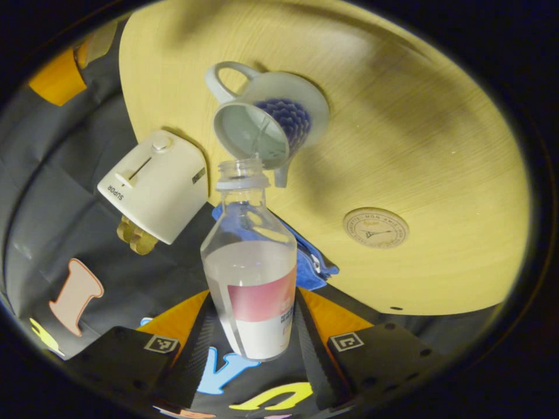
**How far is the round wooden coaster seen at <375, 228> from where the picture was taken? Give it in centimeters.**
I'd estimate 24.7 cm.

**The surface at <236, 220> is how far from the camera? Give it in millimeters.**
The camera is 97 mm from the surface at <236, 220>.

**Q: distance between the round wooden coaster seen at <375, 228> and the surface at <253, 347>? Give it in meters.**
Somewhere around 0.232 m.

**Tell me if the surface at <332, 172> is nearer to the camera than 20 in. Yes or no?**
Yes

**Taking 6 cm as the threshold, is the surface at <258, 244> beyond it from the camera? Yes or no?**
Yes

